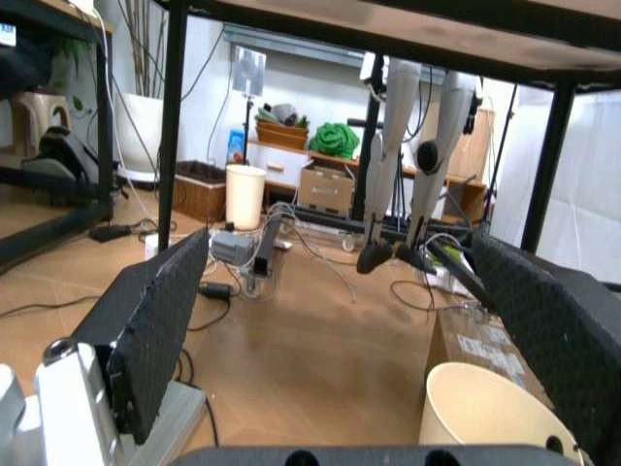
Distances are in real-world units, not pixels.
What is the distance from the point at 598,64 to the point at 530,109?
148.4 cm

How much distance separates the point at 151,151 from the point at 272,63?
1.070 meters

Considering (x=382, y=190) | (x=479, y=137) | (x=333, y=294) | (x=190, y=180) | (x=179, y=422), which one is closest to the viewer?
(x=179, y=422)

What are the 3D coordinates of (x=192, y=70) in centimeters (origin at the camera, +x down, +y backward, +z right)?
(-103.2, -259.6, -97.0)

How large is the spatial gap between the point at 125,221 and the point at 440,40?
1.676 metres

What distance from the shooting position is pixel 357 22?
2.708ft

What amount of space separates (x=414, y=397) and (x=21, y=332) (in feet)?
3.848

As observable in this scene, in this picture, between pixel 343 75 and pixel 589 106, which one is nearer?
pixel 589 106

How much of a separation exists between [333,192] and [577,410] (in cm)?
213.7

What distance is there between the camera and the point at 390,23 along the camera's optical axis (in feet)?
2.518

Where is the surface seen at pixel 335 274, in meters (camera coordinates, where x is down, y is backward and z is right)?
(0.151, -1.667, 0.137)

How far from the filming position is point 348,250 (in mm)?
2012

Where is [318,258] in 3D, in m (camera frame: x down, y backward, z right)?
(0.097, -1.822, 0.055)

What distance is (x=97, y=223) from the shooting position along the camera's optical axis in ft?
5.388

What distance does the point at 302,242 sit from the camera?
6.574 ft

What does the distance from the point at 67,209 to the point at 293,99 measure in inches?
65.72

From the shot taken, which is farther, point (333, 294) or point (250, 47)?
point (250, 47)

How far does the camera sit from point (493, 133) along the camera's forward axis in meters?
2.358

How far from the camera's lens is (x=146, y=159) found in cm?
227.7

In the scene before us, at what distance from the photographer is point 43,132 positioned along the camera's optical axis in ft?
6.122

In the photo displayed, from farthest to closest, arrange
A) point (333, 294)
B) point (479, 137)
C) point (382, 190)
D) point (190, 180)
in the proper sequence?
1. point (479, 137)
2. point (190, 180)
3. point (333, 294)
4. point (382, 190)

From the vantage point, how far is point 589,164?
1.539 m
